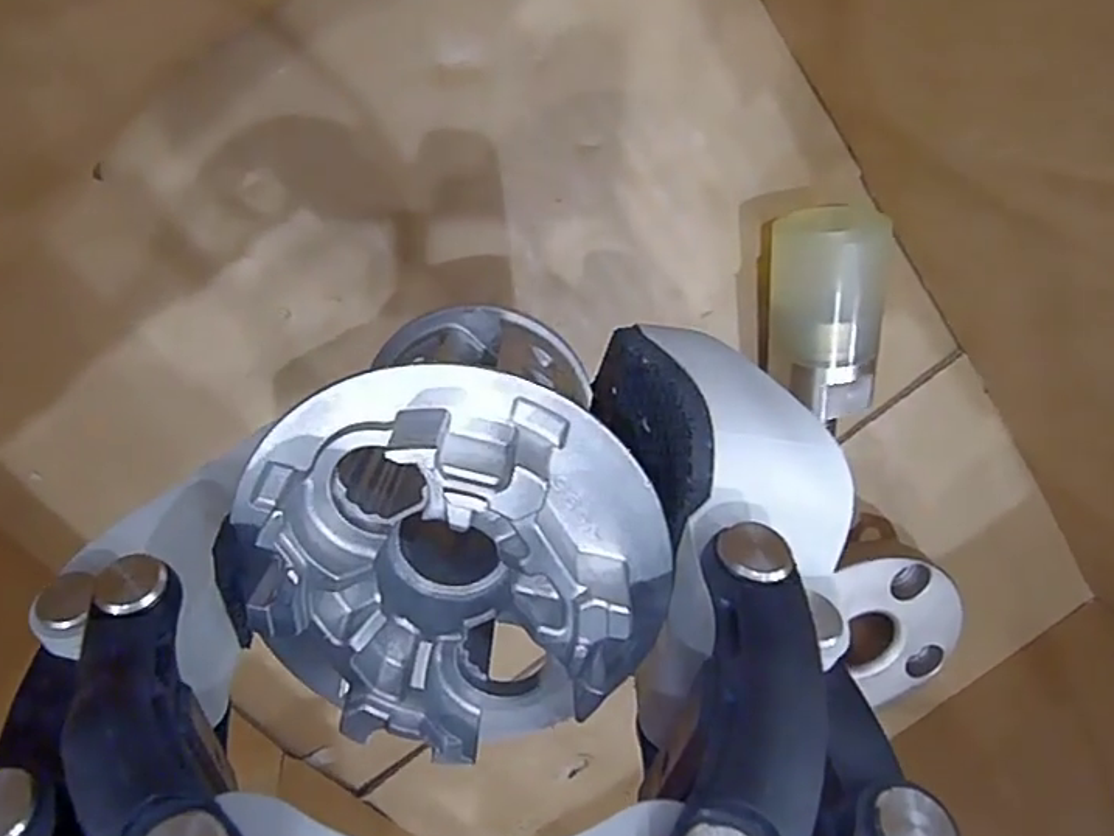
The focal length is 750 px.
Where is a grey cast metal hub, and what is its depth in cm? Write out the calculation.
Position in the image: (410, 508)
Opposite edges: (310, 398), (592, 709)
Apparent span = √((592 − 310)² + (709 − 398)²) = 420 px
Real span ≈ 5.4 cm
Distance from the camera = focal length × real span ÷ apparent span = 750 × 5.4 ÷ 420 = 9.6 cm
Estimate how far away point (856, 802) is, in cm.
6.8
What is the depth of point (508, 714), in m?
0.097
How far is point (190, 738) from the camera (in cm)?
7.2
